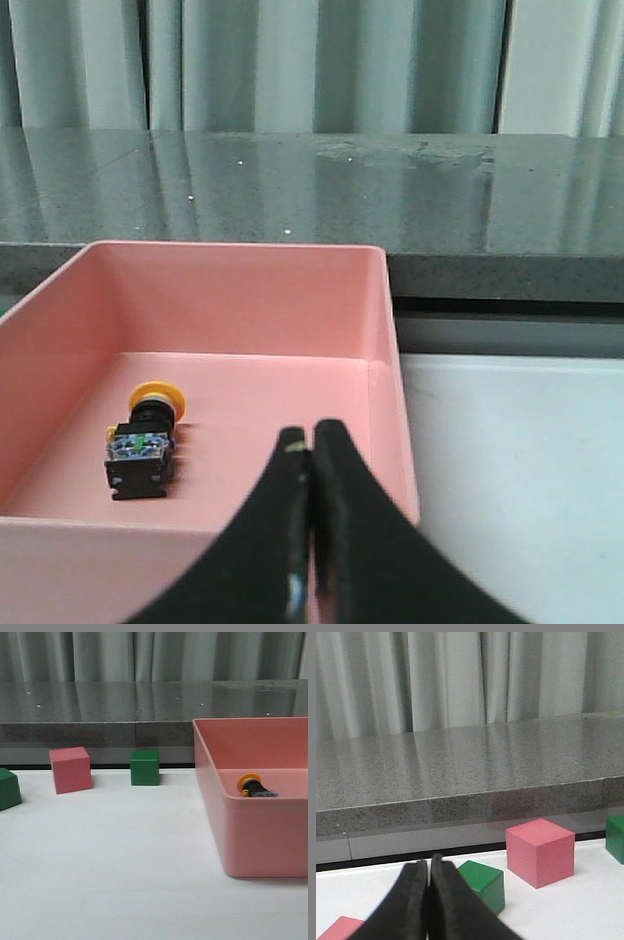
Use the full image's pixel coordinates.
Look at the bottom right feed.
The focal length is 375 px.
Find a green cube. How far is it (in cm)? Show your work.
Position in the image: (482, 883)
Endpoints: (469, 860), (504, 899)
Size in pixels = sqrt((504 - 469)**2 + (899 - 860)**2) = 52 px
Physical size ~ 5.9 cm
Depth = focal length * physical size / size in pixels = 375 * 5.9 / 52 = 42.5 cm
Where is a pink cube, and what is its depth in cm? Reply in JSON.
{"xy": [540, 852], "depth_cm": 45.2}
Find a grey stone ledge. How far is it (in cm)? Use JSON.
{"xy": [411, 785], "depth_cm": 60.3}
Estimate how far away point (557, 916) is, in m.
0.415
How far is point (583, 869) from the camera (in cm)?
49.7
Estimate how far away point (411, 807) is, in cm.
53.5
